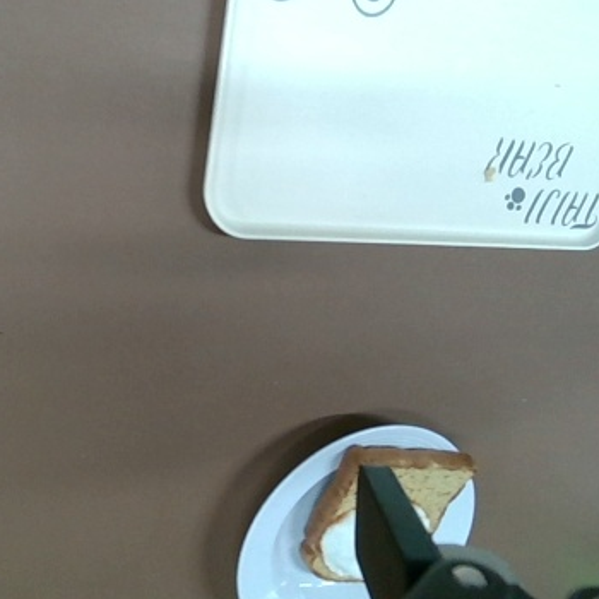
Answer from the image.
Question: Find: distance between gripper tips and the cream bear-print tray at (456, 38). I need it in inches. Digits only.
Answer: 16.4

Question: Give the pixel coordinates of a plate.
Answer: (288, 586)

